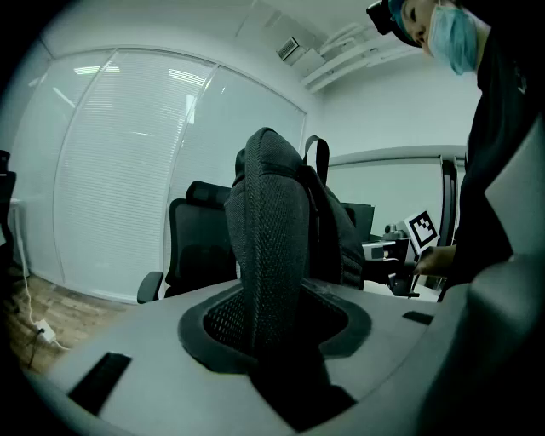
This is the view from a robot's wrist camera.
Give the depth of the spot at (170,123) relative to the camera. [feet] Tell me briefly. 2.4 ft or so.
Which is closest to the camera between the spot at (362,162) and the spot at (237,130)? Tell me briefly. The spot at (237,130), by the look of it.
depth check: the spot at (317,112) vs the spot at (297,98), which is farther
Tell me briefly. The spot at (317,112) is further away.
How much distance separates the camera from the spot at (220,137)? [feet] Tell me briefly. The depth is 3.2 ft.
Work out how far the spot at (349,170) is from the camera's viewpoint. [feet] Tell me briefly. About 4.4 ft from the camera.
How far from the spot at (349,170) is the spot at (220,137)? [feet] Tell me briefly. It's about 4.6 ft.
